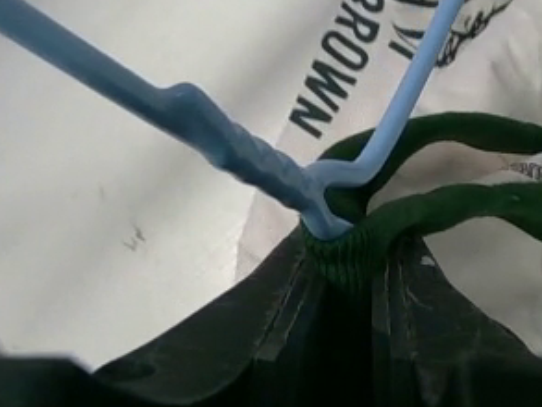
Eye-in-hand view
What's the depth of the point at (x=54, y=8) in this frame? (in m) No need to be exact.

0.47 m.

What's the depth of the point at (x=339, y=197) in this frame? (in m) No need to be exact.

0.13 m.

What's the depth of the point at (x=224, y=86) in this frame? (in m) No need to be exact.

0.42 m.

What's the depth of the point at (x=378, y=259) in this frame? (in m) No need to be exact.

0.12 m.

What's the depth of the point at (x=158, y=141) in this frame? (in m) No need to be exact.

0.44 m.

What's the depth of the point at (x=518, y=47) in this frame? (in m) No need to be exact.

0.31 m.

